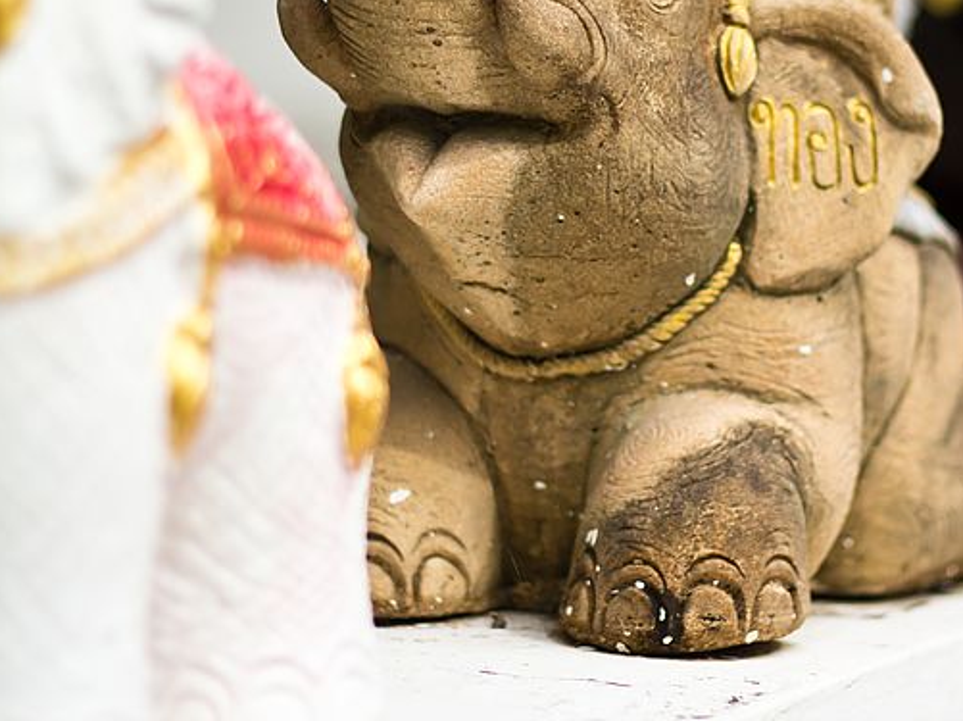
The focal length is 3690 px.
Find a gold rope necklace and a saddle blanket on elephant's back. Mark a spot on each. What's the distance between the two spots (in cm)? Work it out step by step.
Gold rope necklace: pixel (594, 356), depth ≈ 121.7 cm
Saddle blanket on elephant's back: pixel (266, 174), depth ≈ 100.9 cm
Difference across the image ≈ 11.3 cm
Depth difference = 121.7 - 100.9 = 20.8 cm
Distance = √(difference across the image² + depth difference²) = √(11.3² + 20.8²) = 23.7 cm
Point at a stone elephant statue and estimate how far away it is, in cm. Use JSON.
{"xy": [641, 198], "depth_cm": 118.0}
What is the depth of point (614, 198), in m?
1.178
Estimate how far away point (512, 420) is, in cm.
123.3
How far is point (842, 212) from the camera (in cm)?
123.2
